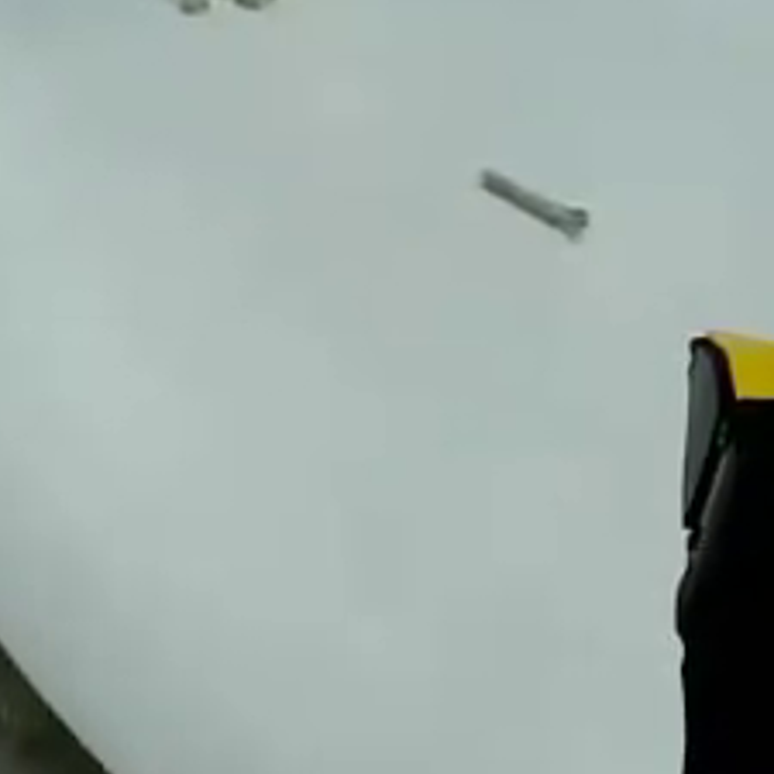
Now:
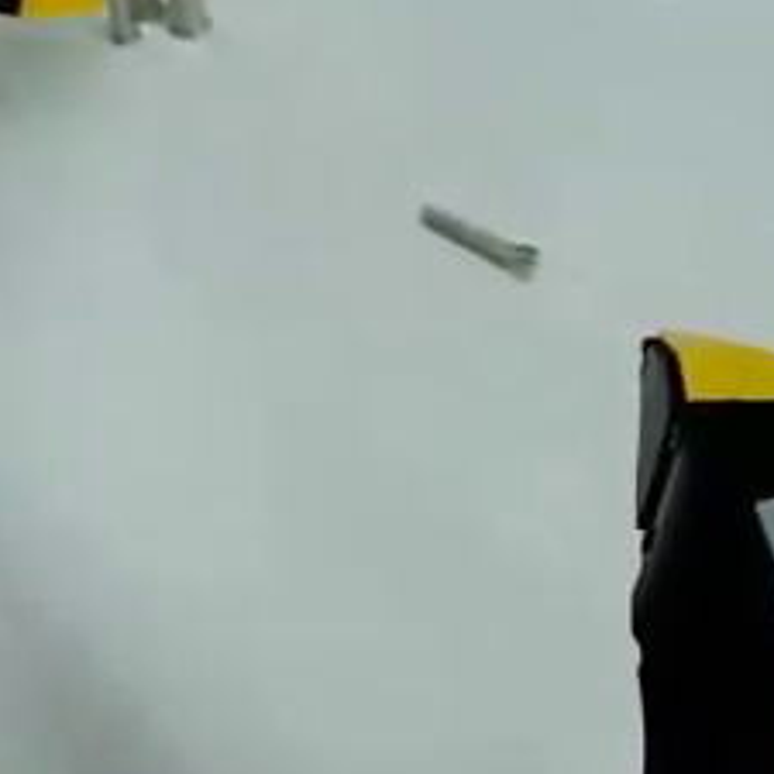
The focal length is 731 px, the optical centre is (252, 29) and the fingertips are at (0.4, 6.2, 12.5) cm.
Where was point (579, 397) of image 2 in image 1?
[622, 352]
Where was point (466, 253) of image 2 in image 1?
[521, 214]
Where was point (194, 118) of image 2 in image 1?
[257, 82]
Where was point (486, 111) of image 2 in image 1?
[536, 89]
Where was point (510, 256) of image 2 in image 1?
[564, 218]
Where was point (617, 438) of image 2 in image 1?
[664, 432]
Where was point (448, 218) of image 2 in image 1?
[506, 181]
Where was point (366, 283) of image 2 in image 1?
[429, 239]
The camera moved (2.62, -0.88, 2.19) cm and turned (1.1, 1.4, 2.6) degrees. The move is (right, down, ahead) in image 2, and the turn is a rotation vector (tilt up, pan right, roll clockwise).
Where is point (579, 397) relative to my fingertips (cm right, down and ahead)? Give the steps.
In image 1: (622, 352)
Lens distortion: too large to triangulate
Depth ≈ 19.9 cm
Right of the camera ≈ 10.7 cm
Down from the camera ≈ 12.0 cm
From the fingertips = (right, down, depth) - fingertips = (10.7, 12.0, 19.9) - (0.4, 6.2, 12.5) = (10.3, 5.8, 7.4) cm
Would closing now pinch that exact spot? no
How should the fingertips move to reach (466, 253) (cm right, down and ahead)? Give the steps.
In image 1: (521, 214)
Lens distortion: too large to triangulate
Depth ≈ 26.3 cm
Right of the camera ≈ 8.2 cm
Down from the camera ≈ 8.6 cm
From the fingertips = (right, down, depth) - fingertips = (8.2, 8.6, 26.3) - (0.4, 6.2, 12.5) = (7.8, 2.4, 13.8) cm
Would closing now pinch that exact spot? no
